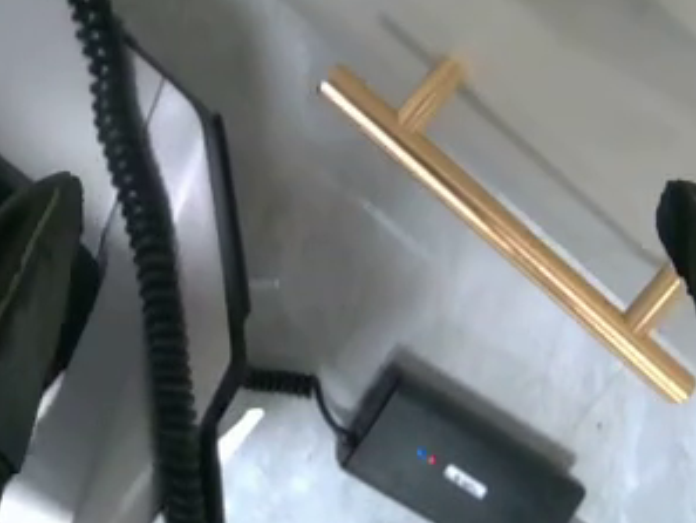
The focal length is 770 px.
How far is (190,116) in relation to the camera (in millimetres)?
422

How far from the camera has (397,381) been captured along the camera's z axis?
0.68 m

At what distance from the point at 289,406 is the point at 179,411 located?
0.27 meters

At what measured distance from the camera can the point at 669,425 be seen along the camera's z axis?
73.6cm

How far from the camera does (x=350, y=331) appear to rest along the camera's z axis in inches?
27.65

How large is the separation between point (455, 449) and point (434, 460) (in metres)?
0.02

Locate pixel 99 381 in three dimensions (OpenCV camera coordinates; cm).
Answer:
(-14.4, 6.9, 44.3)

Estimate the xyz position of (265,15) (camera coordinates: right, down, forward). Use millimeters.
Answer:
(-72, -214, 654)

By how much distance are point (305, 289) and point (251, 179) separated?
11.0 centimetres

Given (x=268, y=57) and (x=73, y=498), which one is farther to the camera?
(x=268, y=57)

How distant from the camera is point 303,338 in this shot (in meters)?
0.70

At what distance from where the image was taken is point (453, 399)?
0.71 metres

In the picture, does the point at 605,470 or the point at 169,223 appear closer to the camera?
the point at 169,223

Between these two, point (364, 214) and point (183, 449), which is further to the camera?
point (364, 214)

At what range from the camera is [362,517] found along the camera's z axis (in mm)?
725

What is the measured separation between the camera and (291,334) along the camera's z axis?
2.296ft

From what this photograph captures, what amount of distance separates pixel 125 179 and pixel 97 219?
0.03 meters

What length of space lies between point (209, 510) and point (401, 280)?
29.3 cm

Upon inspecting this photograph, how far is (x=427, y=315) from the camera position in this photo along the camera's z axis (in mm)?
704

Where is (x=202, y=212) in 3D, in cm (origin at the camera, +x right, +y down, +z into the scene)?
(-8.3, -2.8, 43.5)

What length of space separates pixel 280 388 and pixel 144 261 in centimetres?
30.9
